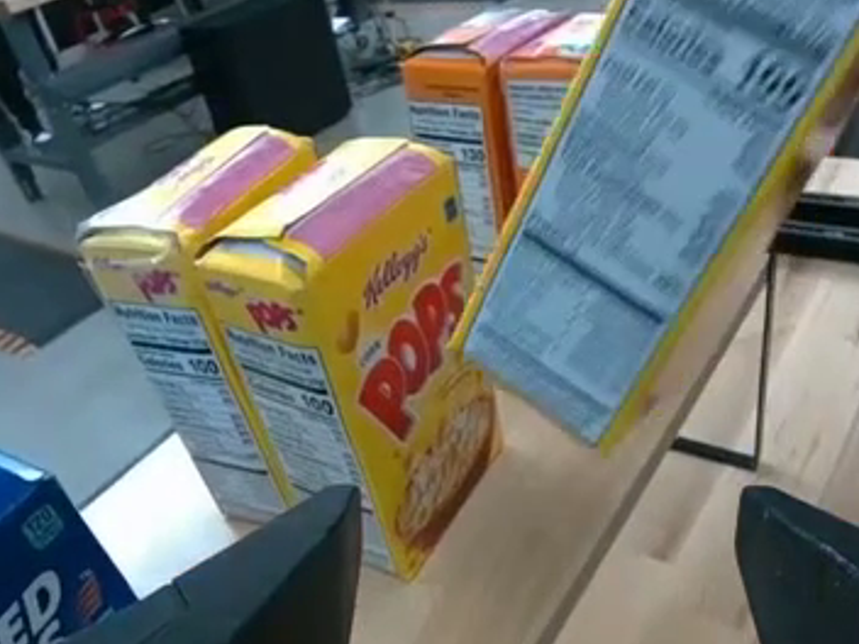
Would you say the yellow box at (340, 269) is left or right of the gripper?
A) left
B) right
A

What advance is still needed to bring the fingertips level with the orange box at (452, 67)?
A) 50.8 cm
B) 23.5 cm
B

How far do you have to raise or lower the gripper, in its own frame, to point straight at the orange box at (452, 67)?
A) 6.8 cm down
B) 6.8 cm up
B

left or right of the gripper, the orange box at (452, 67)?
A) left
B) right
A

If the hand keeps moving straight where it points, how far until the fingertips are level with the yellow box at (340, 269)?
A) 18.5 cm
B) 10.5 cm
B

